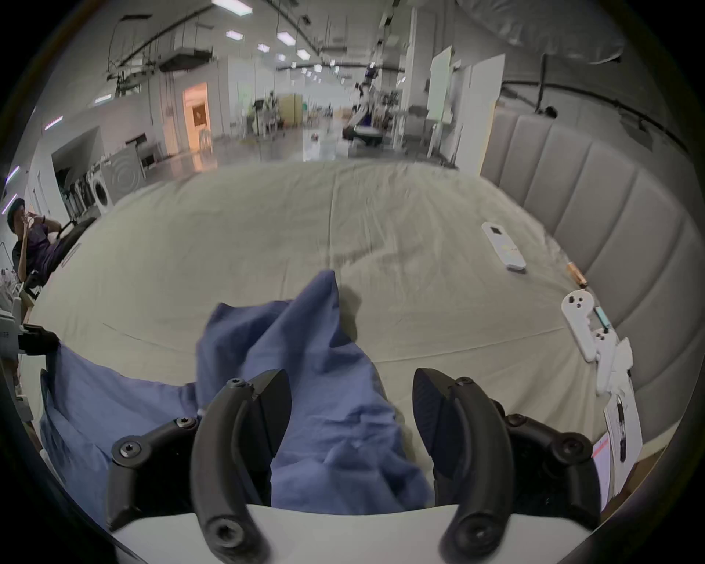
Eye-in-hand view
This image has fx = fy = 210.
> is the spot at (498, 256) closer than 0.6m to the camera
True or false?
true
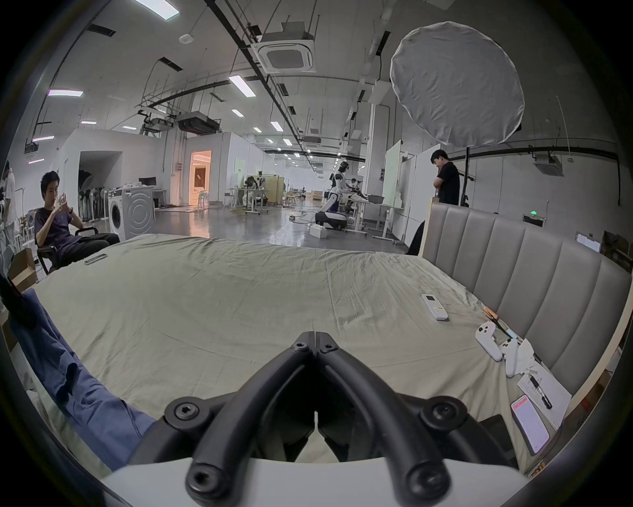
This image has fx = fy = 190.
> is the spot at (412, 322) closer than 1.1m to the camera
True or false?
true
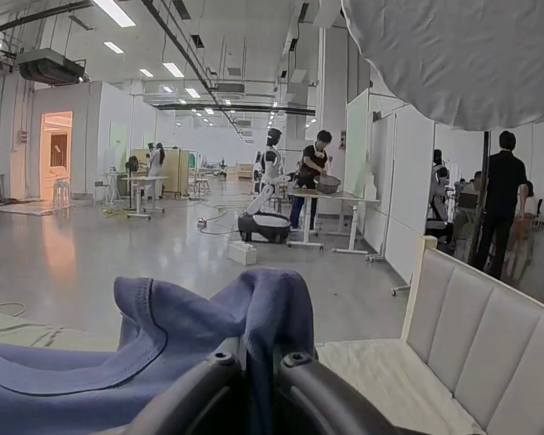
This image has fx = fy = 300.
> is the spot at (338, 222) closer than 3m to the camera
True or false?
false
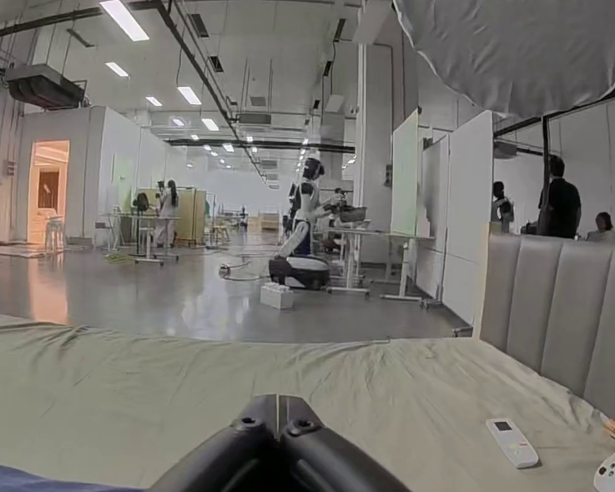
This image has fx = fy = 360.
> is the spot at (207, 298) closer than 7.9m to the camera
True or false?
true
